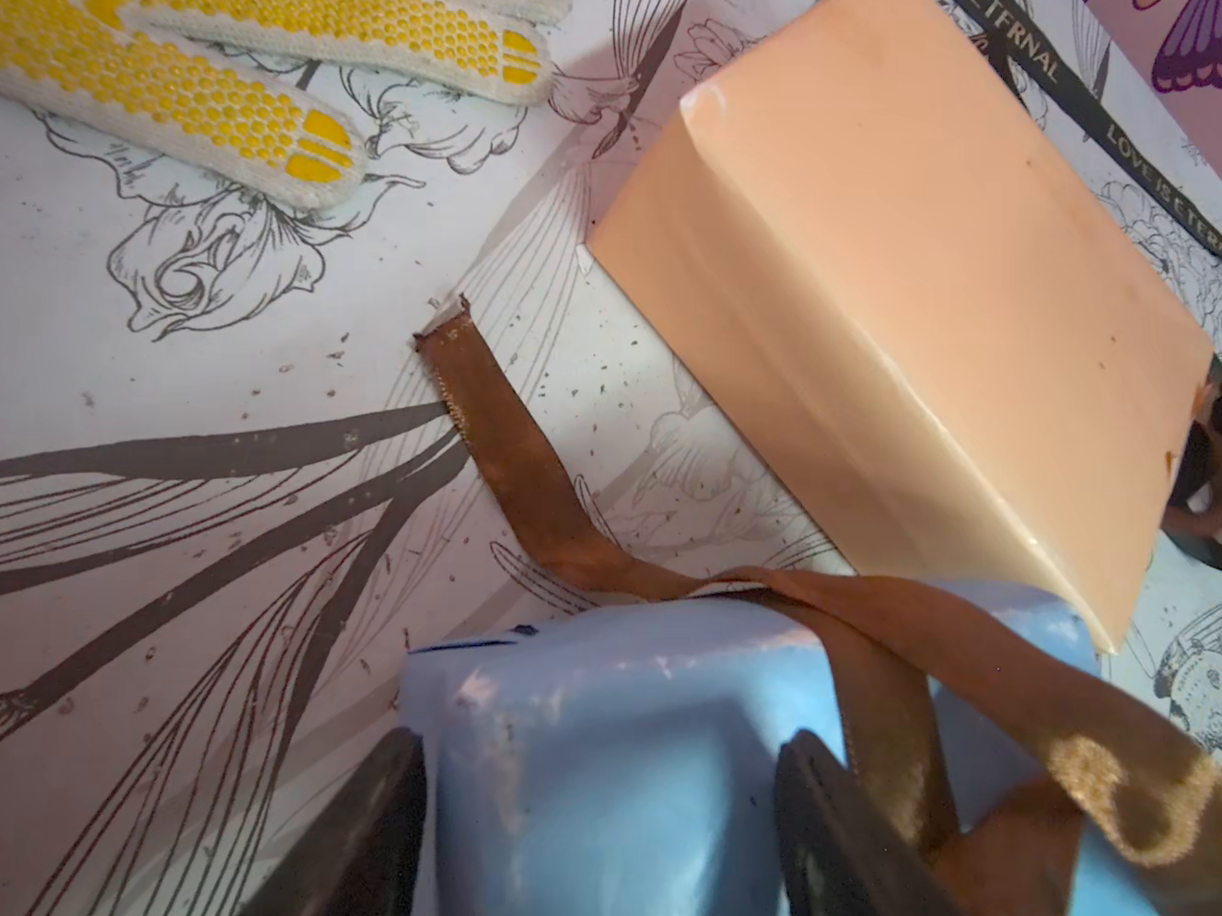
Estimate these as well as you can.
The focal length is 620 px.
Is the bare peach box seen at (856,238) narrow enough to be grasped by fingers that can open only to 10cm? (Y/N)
N
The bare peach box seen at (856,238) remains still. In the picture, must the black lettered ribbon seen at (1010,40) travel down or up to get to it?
down
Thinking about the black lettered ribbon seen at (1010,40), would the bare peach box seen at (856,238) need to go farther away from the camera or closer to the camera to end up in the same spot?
farther
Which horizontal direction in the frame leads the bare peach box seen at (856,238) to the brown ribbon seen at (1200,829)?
right
